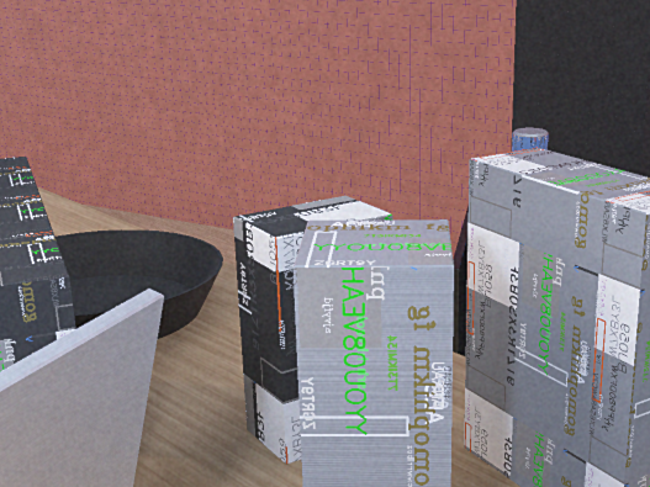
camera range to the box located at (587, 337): 56.4 centimeters
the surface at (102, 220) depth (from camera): 126.3 centimeters
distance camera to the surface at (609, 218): 53.3 centimeters
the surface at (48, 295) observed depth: 51.4 centimeters
